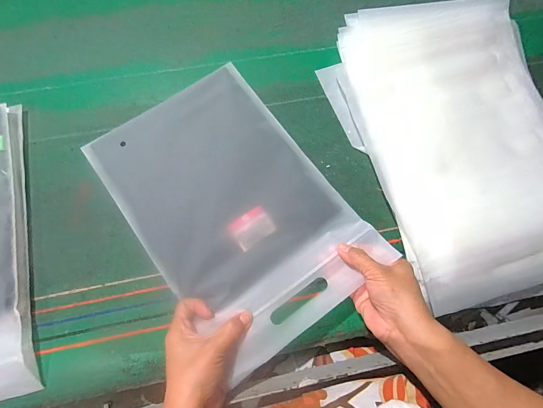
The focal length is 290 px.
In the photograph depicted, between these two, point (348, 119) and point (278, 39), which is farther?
point (278, 39)

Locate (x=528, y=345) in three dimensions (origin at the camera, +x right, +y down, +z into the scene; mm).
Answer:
(329, 182, 366)

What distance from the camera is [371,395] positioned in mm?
314

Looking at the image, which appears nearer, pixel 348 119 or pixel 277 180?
pixel 277 180

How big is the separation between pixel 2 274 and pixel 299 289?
1.147 feet

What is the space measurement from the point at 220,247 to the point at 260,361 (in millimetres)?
135

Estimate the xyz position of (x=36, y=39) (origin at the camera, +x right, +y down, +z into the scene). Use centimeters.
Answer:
(-37.0, -25.9, 45.0)

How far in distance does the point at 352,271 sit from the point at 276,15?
1.384 ft

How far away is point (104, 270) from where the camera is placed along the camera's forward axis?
14.35 inches

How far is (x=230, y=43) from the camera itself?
457mm

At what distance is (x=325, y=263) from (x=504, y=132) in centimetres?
32.3

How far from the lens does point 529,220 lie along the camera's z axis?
35.8cm

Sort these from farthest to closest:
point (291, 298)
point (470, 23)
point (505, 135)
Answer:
point (470, 23), point (505, 135), point (291, 298)

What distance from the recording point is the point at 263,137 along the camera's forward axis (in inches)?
15.45

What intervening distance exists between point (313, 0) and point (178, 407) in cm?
58.7

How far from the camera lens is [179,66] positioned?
1.467ft

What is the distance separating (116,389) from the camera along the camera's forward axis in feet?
1.094

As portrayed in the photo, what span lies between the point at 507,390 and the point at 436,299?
107mm

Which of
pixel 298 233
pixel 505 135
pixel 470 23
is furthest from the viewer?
pixel 470 23

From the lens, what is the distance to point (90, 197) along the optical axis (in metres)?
0.384

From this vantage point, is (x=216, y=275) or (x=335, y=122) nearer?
(x=216, y=275)

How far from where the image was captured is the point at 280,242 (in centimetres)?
36.2

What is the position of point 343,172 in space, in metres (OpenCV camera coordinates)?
(0.101, -0.045, 0.403)
